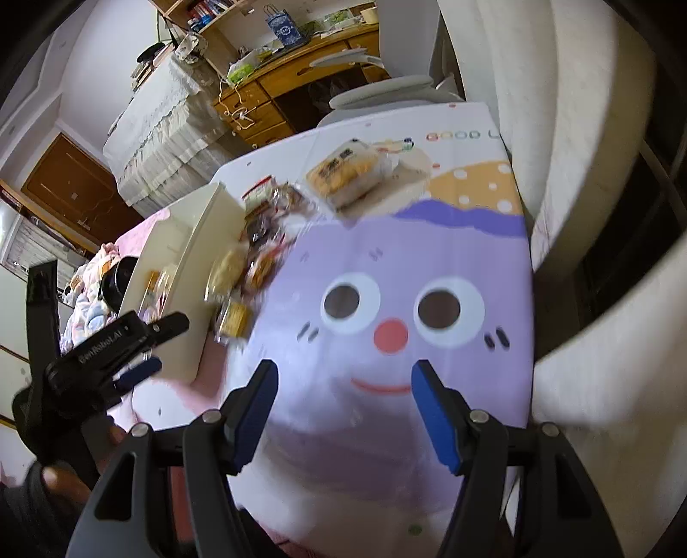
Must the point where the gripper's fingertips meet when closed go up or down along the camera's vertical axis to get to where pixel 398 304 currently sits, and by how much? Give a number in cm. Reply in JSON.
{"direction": "up", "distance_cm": 2.8}

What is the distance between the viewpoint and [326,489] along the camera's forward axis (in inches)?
8.09

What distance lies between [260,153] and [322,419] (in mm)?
566

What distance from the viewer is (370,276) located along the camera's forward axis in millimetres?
278

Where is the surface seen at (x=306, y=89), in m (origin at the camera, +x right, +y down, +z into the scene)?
(-0.238, -1.318, 1.297)

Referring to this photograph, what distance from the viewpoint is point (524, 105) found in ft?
0.479

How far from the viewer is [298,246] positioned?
342mm

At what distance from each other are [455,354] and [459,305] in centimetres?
4.5

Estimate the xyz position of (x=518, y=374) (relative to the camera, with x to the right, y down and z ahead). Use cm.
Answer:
(14.8, 6.7, 17.9)

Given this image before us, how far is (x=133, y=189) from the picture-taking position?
165.3 cm

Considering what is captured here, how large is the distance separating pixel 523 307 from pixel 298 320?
236mm

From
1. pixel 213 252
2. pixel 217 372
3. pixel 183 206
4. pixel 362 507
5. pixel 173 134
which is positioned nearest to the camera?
pixel 362 507

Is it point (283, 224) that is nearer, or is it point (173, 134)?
point (283, 224)

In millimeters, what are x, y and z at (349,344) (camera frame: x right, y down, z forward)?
(5, 48, 258)

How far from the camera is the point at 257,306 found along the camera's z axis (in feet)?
1.088

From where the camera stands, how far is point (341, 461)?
0.213 metres

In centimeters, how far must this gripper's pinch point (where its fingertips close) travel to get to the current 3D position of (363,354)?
12.2

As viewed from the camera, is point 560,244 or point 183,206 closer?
point 560,244

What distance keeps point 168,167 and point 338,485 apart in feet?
6.649

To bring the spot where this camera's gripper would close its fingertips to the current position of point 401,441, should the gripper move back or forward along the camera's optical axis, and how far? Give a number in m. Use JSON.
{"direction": "forward", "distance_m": 0.071}

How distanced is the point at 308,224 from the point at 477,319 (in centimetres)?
24.6

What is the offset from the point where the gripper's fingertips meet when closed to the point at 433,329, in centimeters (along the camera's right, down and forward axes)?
(8.0, -0.6, 9.9)

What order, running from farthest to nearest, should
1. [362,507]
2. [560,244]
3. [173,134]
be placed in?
[173,134] → [362,507] → [560,244]

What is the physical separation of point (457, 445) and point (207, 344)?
370mm

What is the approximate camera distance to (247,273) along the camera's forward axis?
1.123ft

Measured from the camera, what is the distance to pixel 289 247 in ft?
1.144

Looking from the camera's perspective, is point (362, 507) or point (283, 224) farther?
point (283, 224)
